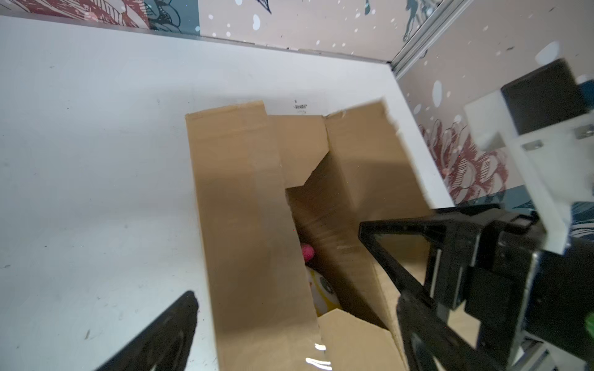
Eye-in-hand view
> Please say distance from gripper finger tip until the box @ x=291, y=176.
That's about 10.1 centimetres.
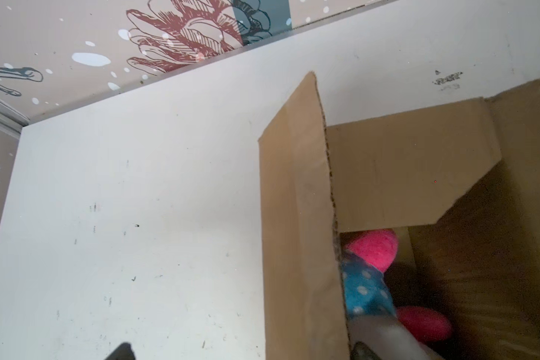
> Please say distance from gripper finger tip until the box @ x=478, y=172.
That's about 15.1 centimetres.
